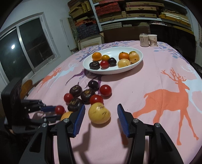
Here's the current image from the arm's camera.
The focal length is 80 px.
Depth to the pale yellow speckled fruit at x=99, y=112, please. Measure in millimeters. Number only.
121
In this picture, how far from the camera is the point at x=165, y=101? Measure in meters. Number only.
0.127
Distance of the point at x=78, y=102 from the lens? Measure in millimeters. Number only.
174
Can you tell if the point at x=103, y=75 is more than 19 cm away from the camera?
yes
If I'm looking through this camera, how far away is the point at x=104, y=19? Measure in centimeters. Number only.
104.3
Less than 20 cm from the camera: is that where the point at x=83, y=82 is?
no
